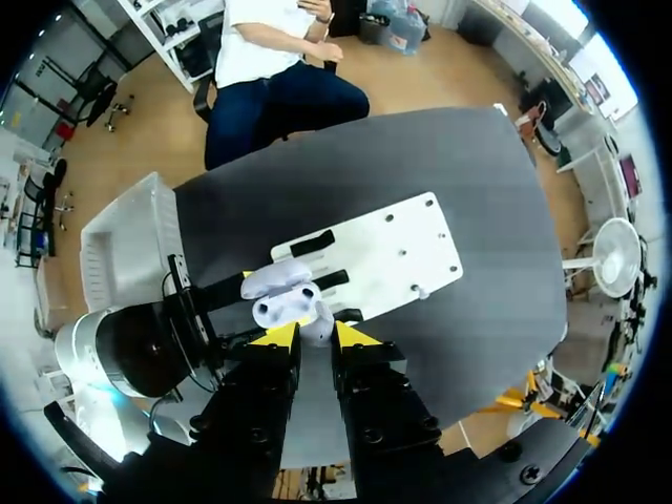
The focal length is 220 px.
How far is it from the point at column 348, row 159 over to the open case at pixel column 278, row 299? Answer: 12.0 inches
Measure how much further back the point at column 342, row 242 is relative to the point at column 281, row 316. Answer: 8.0 inches
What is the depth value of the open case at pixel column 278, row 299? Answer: 5.7 inches
